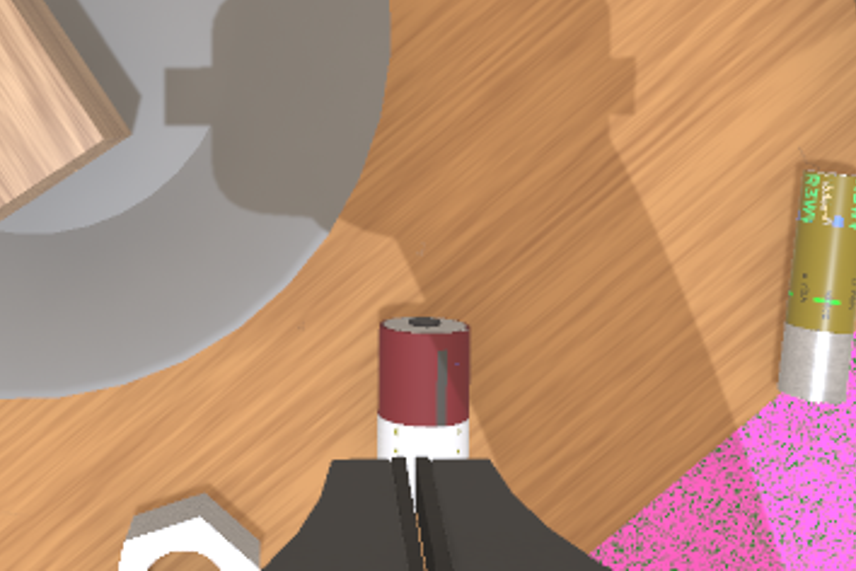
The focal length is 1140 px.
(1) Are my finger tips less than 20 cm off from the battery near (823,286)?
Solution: No
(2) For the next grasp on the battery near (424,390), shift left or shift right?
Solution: Right
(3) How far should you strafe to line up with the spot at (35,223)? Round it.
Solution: Left 9 cm
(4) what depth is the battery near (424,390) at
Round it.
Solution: About 31 cm
